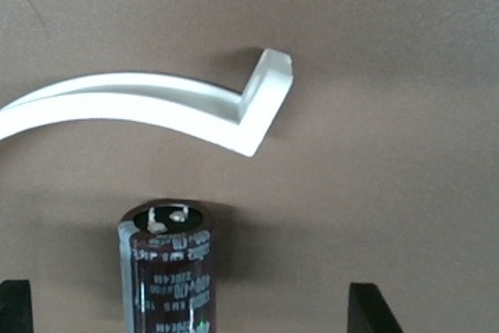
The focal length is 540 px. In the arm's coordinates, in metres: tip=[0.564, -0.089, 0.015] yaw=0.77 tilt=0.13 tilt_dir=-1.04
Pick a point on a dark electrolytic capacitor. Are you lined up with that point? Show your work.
Dark electrolytic capacitor: at (165, 235)
Where the gripper would land: (189, 312)
Gap right in the picture ≈ -0.005 m
Gap up in the picture ≈ 0.027 m
Picture right, in the arm's axes = (cos(yaw), sin(yaw)) = (cos(0.77), sin(0.77)) = (0.718, 0.696)
Picture up, in the arm's axes = (-sin(yaw), cos(yaw)) = (-0.696, 0.718)
Move = gap right · picture right + gap up · picture up = -0.005 · (0.718, 0.696) + 0.027 · (-0.696, 0.718) = (-0.022, 0.016) m
New position = tip + move = (0.564, -0.089) + (-0.022, 0.016) = (0.542, -0.073) m
Distance to move = √((-0.022)² + 0.016²) = 0.027 m
Lined up (within 0.02 m)? 0.027 ≥ 0.02, so no
